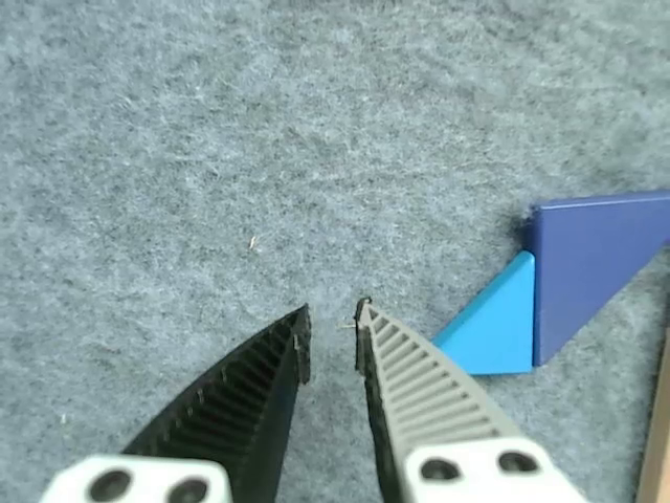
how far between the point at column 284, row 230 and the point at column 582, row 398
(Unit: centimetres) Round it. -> It's about 10 centimetres.
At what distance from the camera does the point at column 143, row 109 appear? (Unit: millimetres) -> About 131 millimetres from the camera.
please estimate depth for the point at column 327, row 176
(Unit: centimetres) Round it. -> Roughly 13 centimetres.
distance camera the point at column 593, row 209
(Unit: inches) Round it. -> Approximately 5 inches.
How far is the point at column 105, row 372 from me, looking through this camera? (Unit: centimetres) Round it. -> Somewhere near 15 centimetres.
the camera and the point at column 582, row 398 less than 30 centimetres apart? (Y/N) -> Y
